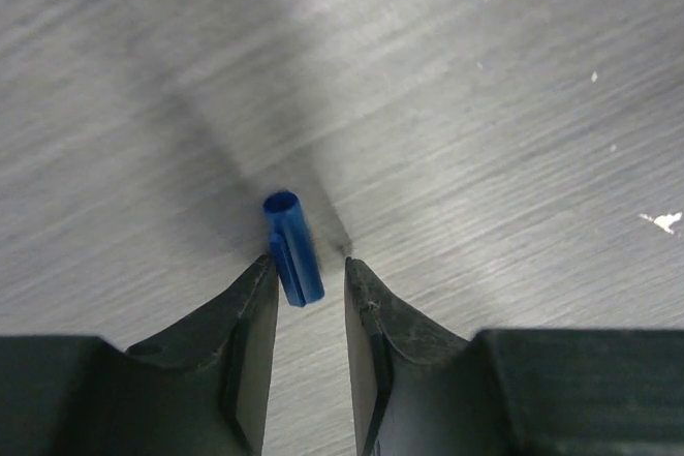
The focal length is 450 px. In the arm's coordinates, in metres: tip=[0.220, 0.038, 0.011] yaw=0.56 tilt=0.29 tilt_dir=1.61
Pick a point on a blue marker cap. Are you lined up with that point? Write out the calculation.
Blue marker cap: pixel (290, 246)
Where the gripper would land: (309, 264)
Offset right in the image ≈ -0.007 m
Offset up in the image ≈ 0.010 m
Image right, in the arm's axes = (cos(yaw), sin(yaw)) = (cos(0.56), sin(0.56)) = (0.847, 0.531)
Image up, in the arm's axes = (-sin(yaw), cos(yaw)) = (-0.531, 0.847)
Move = offset right * image right + offset up * image up = -0.007 * (0.847, 0.531) + 0.010 * (-0.531, 0.847) = (-0.011, 0.005) m
Target = tip + move = (0.220, 0.038) + (-0.011, 0.005) = (0.209, 0.043) m
Length of the move = sqrt((-0.011)^2 + 0.005^2) = 0.012 m
Lined up (within 0.02 m)? 0.012 < 0.02, so yes
